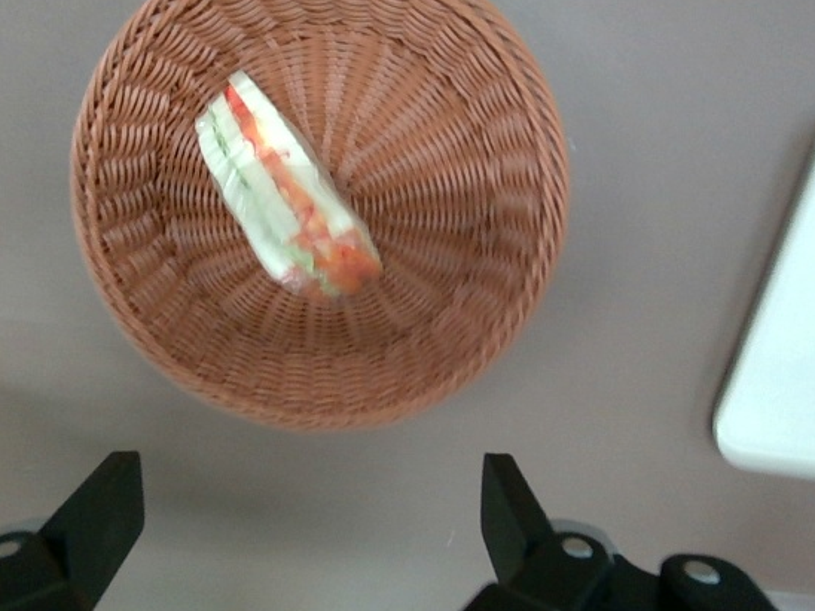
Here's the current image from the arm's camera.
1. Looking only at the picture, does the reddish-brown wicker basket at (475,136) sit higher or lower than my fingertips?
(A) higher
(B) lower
A
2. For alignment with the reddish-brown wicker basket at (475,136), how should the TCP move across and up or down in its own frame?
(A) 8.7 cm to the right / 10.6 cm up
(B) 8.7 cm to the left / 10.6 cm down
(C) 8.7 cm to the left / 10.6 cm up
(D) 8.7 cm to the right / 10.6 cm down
A
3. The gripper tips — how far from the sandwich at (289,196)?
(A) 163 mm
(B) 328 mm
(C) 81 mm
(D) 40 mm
A
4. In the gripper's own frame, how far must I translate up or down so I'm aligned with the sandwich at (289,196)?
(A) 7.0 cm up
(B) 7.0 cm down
A
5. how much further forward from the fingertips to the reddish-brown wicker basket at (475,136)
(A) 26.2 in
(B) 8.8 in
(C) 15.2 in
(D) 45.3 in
B
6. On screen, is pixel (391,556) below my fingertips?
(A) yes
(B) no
A
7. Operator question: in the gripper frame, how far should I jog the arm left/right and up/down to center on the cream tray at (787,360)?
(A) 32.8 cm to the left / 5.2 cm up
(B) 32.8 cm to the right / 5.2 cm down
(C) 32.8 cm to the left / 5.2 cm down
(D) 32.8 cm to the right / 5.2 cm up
B
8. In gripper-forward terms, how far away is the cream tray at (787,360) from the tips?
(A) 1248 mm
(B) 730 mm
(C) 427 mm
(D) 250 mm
D
